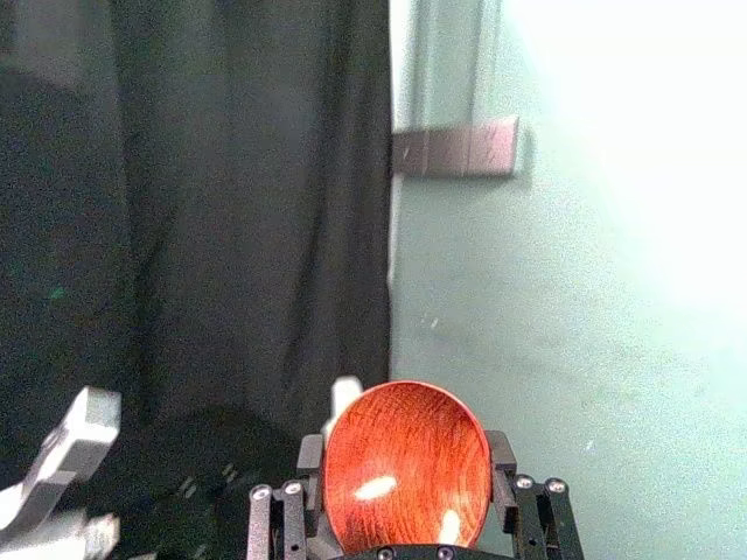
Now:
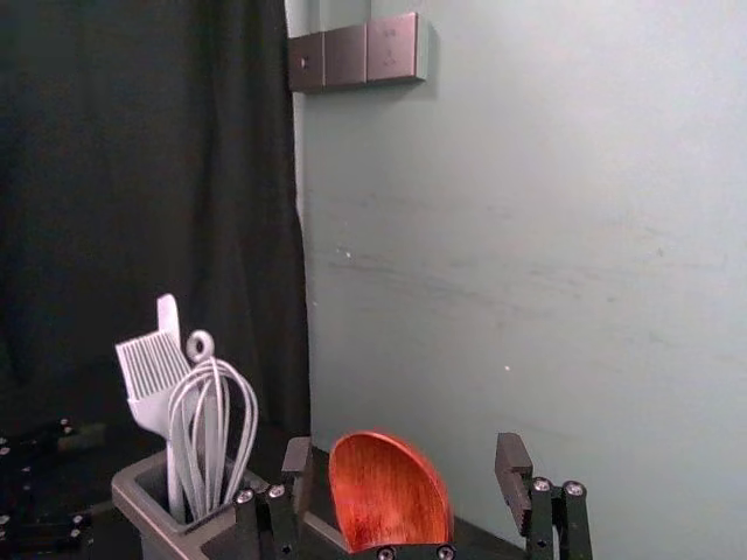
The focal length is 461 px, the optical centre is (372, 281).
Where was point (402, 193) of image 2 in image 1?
[491, 272]
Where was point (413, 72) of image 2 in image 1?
[511, 167]
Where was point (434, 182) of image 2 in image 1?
[523, 265]
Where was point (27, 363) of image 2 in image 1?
[153, 405]
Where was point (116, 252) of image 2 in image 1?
[233, 311]
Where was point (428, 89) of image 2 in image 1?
[522, 183]
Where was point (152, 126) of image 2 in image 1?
[275, 205]
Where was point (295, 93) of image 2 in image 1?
[395, 178]
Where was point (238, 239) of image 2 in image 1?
[334, 304]
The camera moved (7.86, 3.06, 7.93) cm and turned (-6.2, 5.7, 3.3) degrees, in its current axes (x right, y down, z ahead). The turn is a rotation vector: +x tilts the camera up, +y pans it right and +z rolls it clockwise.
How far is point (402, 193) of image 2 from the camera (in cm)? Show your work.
In image 1: (491, 272)
Lens distortion: small
Without the rotation = (491, 272) rotated by (6.2, -5.7, -3.3) degrees = (442, 217)
Disparity in x = 442 - 402 = 40 px
Pixels from centre = 442 - 372 = 70 px
Depth = (focal length × move right - pixels from centre × move ahead) / disparity = (461 × 7.86 - 70 × 7.93) / 40 = (3623.46 - 555.1) / 40 = 3068.36 / 40 = 76.7 cm
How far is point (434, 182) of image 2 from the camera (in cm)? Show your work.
In image 1: (523, 265)
Lens distortion: small
Without the rotation = (523, 265) rotated by (6.2, -5.7, -3.3) degrees = (472, 209)
Disparity in x = 472 - 434 = 38 px
Pixels from centre = 472 - 372 = 100 px
Depth = (focal length × move right - pixels from centre × move ahead) / disparity = (461 × 7.86 - 100 × 7.93) / 38 = (3623.46 - 793) / 38 = 2830.46 / 38 = 74.5 cm
